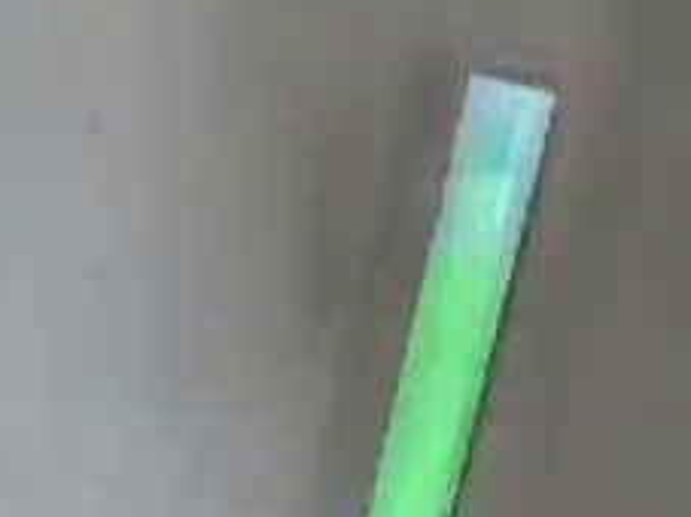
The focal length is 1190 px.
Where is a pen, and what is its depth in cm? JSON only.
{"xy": [430, 415], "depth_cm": 21.6}
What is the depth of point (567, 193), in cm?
21.4
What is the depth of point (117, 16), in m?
0.208
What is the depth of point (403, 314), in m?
0.220
